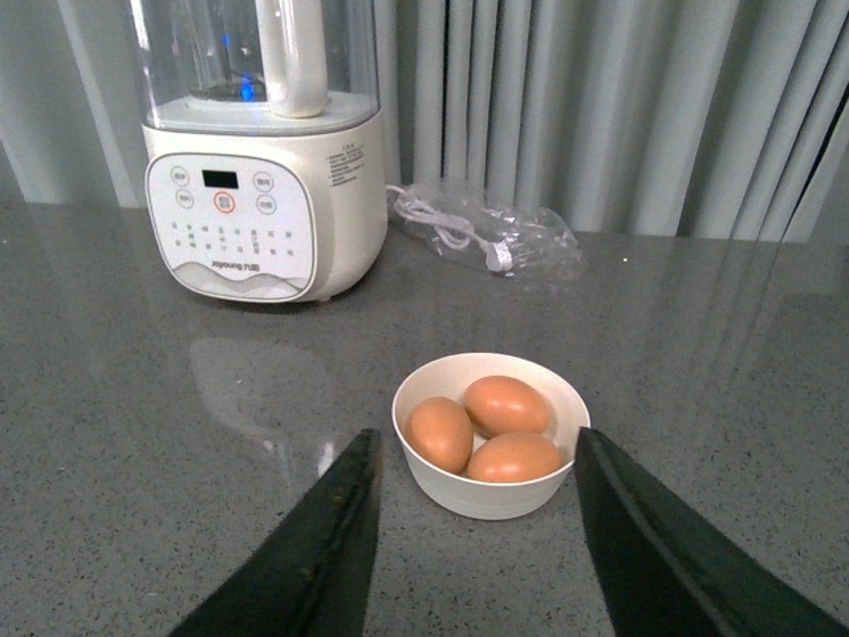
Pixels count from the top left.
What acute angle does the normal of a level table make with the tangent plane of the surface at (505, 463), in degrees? 71
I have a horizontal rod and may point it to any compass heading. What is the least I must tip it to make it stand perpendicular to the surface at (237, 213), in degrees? 1
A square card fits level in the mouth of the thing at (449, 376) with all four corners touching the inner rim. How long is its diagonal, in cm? 10.9
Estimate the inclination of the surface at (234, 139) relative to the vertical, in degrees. 32
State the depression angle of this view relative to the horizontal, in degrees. 30
